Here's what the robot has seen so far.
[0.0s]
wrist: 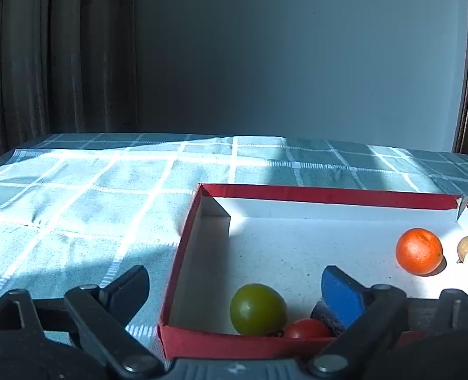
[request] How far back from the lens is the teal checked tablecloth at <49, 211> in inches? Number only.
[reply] 12.5
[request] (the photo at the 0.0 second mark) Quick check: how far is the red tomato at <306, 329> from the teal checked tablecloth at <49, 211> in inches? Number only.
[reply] 11.5
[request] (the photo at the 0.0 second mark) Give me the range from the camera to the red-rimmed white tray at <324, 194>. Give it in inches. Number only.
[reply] 12.9
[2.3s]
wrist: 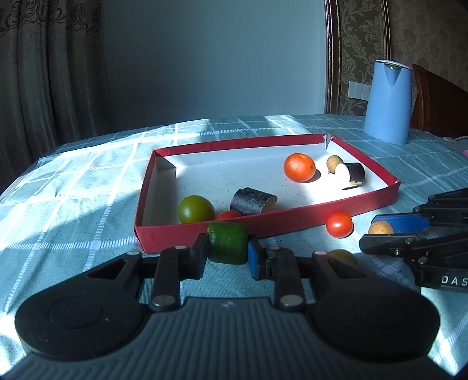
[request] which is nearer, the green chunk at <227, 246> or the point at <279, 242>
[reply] green chunk at <227, 246>
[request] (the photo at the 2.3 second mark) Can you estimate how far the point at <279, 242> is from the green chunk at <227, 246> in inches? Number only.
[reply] 3.3
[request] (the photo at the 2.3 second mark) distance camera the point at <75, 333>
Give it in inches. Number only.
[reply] 1.5
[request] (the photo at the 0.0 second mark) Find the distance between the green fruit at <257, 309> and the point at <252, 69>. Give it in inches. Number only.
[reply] 41.7
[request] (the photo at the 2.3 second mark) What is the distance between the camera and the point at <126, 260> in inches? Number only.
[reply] 3.3
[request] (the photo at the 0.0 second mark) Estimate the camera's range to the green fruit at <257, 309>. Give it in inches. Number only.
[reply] 7.0
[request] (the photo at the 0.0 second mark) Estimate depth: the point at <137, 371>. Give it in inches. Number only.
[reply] 2.3
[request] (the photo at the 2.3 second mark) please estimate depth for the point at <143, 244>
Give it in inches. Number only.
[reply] 7.0
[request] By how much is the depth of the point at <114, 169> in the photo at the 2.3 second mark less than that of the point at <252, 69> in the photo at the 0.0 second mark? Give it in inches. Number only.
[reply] 30.1
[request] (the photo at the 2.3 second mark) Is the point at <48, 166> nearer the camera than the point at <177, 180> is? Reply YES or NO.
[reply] NO.
